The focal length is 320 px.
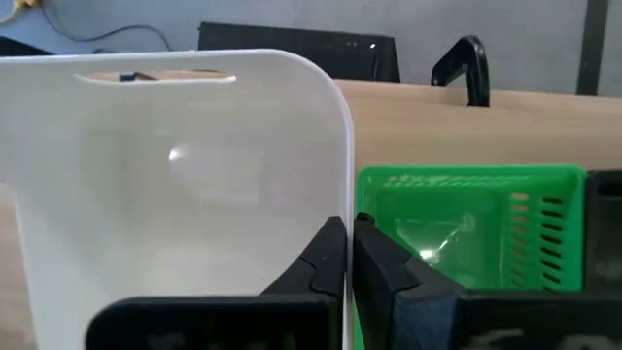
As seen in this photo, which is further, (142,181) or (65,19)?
(65,19)

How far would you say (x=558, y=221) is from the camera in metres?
0.159

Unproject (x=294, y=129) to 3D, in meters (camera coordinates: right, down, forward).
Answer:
(-0.010, -0.022, 0.152)

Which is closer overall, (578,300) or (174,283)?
(578,300)

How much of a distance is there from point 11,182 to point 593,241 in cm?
28.0

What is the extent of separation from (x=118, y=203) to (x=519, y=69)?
1291 millimetres

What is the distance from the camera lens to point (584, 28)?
107.6 cm

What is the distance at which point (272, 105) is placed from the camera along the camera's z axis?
0.150m

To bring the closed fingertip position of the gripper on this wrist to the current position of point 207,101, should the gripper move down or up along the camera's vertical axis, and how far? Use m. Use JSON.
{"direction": "up", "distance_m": 0.056}

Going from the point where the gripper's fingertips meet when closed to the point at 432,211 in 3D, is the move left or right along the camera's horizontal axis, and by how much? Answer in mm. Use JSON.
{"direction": "right", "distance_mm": 68}

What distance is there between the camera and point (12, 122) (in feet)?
0.478

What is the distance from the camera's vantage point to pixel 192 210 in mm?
170

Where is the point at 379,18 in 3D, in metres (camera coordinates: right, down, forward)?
(0.228, -0.567, 1.132)

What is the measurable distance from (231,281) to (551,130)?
22.0cm

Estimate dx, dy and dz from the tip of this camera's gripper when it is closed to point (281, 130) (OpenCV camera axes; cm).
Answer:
(-2.8, -4.1, 4.5)

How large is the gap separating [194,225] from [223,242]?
0.018 meters

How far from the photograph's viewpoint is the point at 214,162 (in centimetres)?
16.6

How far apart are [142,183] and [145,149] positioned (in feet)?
0.062

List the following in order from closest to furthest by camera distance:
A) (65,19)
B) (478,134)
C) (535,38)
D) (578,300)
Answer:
(578,300) → (478,134) → (535,38) → (65,19)

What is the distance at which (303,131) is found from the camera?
152 mm

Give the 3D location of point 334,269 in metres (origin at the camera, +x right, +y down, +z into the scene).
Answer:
(0.004, 0.020, 0.068)

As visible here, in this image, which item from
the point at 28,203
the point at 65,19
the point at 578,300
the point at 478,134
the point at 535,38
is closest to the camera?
the point at 578,300

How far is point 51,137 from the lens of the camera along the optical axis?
0.516 ft

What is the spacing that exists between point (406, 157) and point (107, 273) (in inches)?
7.49

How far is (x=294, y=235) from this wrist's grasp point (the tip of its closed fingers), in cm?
5.6

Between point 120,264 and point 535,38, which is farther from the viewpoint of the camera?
point 535,38

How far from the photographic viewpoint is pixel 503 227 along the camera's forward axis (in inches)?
7.79
